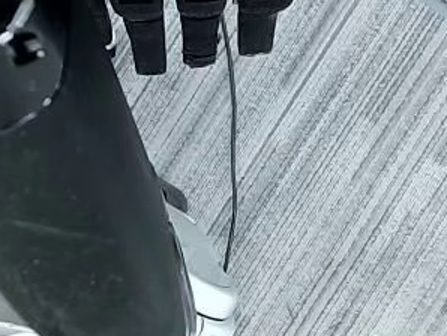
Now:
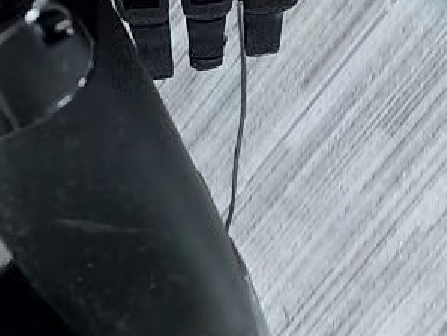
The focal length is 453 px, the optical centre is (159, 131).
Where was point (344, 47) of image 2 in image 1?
[321, 39]
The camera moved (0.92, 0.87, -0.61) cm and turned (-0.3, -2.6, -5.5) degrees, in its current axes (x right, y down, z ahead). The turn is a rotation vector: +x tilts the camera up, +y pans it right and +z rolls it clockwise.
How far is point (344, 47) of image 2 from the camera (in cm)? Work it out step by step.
In image 1: (321, 39)
Lens distortion: small
With the camera's turn undone = (321, 39) rotated by (0.3, 2.6, 5.5) degrees = (353, 52)
Shift in x = 353 - 344 = 9 px, too small to triangulate
Depth ≈ 59.9 cm
